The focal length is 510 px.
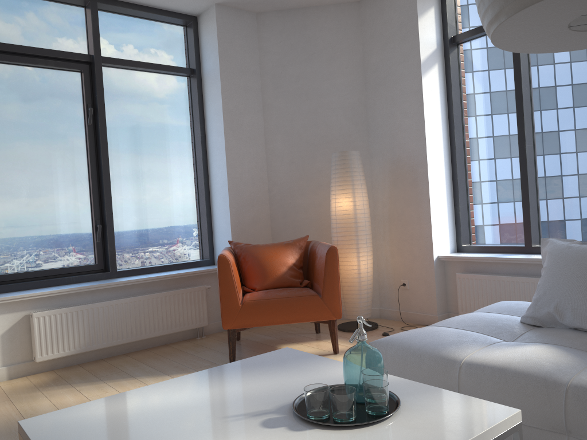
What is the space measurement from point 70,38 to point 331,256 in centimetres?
286

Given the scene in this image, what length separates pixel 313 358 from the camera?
6.84 ft

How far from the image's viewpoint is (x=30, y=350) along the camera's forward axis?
3727 mm

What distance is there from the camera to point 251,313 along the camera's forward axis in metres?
3.60

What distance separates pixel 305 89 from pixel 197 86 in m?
1.04

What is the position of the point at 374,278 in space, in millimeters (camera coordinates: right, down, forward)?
(769, 552, 4822)

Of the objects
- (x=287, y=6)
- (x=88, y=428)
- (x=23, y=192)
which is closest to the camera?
(x=88, y=428)

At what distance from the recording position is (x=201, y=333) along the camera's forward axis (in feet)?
15.0

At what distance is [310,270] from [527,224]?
1.75 meters

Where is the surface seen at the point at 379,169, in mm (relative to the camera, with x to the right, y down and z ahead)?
(800, -465, 4715)

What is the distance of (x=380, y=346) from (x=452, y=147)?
8.64 ft

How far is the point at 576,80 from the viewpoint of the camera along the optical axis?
377 cm

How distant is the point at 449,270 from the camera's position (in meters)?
4.37

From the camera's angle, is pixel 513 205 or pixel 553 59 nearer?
pixel 553 59

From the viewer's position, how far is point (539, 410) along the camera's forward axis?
178cm

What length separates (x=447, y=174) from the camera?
4467 millimetres

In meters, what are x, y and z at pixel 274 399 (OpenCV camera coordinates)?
(-0.06, 0.59, 1.66)

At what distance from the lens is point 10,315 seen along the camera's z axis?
3.66 meters

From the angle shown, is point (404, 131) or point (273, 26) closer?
point (404, 131)

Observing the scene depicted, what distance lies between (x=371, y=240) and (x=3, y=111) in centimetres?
313

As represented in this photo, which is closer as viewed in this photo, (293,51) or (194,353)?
(194,353)

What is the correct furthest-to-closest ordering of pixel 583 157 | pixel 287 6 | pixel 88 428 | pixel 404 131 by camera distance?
pixel 287 6 → pixel 404 131 → pixel 583 157 → pixel 88 428

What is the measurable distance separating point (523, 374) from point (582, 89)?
275 centimetres
